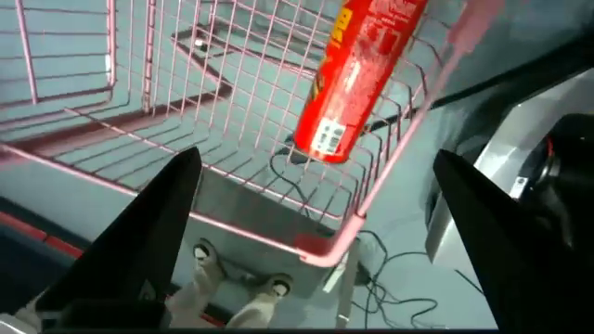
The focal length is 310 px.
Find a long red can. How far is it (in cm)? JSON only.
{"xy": [376, 22], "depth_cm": 26.3}
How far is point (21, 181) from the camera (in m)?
1.554
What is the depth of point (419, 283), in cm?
127.1
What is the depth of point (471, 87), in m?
0.892
